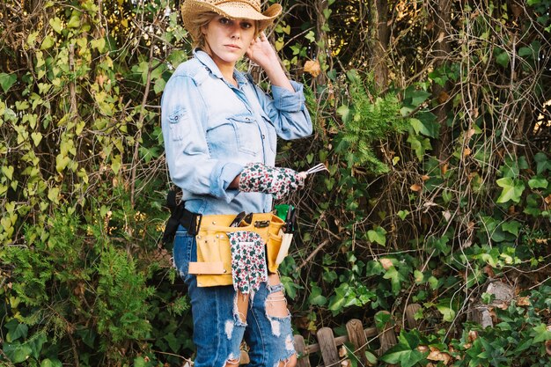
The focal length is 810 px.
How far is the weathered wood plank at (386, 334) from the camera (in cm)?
361.3
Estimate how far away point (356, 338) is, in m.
3.586
